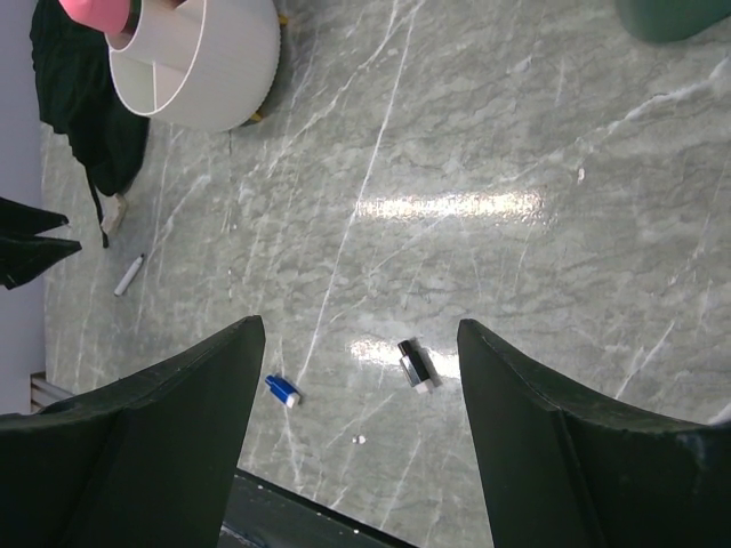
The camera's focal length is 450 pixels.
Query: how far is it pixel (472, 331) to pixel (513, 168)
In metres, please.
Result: The distance separating pixel (472, 331) and pixel (513, 168) is roughly 0.201 m.
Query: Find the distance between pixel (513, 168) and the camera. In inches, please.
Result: The camera is separated from pixel (513, 168) by 11.7 in.
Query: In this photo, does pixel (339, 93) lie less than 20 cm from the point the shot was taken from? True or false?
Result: False
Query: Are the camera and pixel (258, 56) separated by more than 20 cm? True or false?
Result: True
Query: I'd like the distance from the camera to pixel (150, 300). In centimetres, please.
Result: In camera coordinates, pixel (150, 300) has a depth of 56.3 cm.
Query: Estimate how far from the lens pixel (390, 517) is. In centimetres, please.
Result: The range from the camera to pixel (390, 517) is 36.3 cm.
